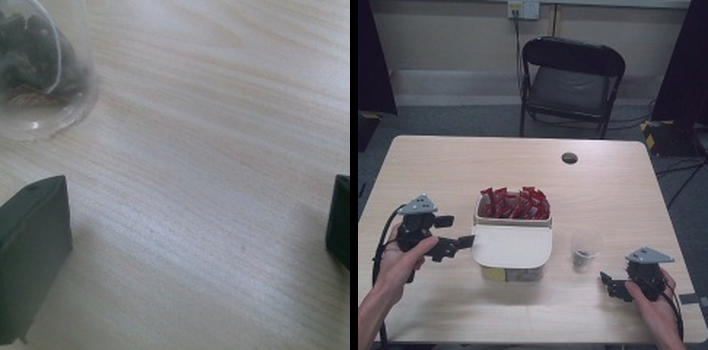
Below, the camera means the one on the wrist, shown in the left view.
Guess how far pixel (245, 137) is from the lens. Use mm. 128 millimetres
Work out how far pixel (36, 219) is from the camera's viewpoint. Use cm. 7.1 centimetres
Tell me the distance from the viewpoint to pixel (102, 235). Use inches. 4.3 inches
